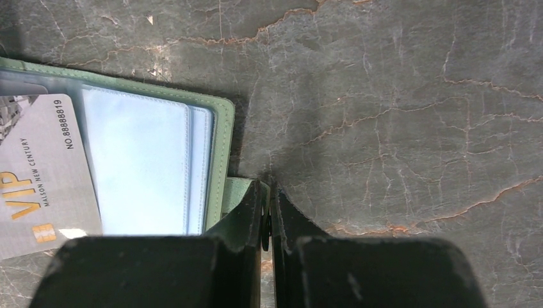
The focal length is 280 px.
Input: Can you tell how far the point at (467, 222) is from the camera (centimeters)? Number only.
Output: 16.2
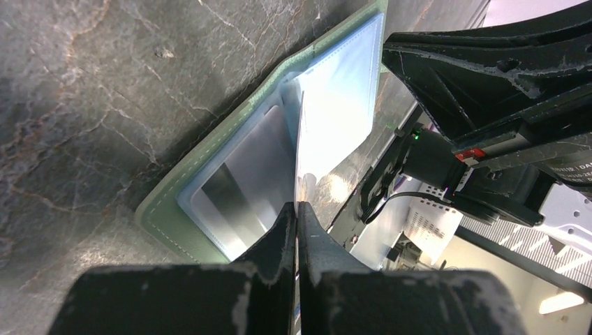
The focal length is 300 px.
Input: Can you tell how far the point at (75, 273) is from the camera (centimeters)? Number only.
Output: 9.5
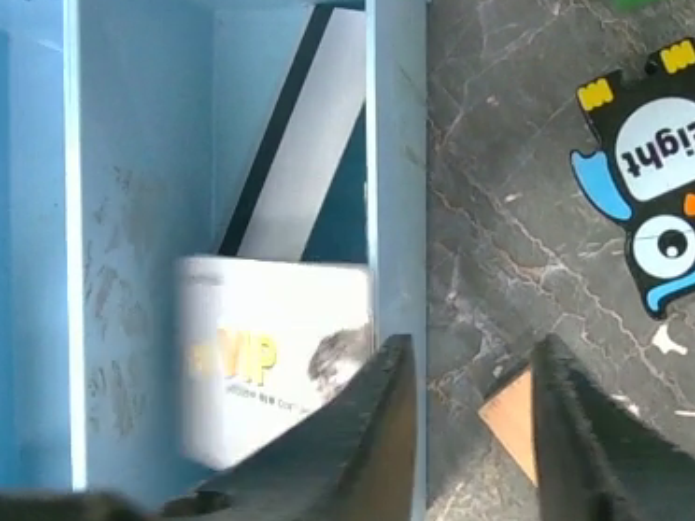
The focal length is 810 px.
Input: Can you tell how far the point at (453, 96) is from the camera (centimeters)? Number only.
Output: 24.7
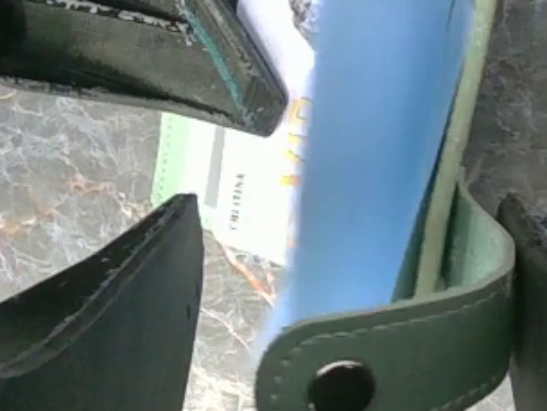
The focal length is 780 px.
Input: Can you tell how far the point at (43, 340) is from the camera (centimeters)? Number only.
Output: 8.5
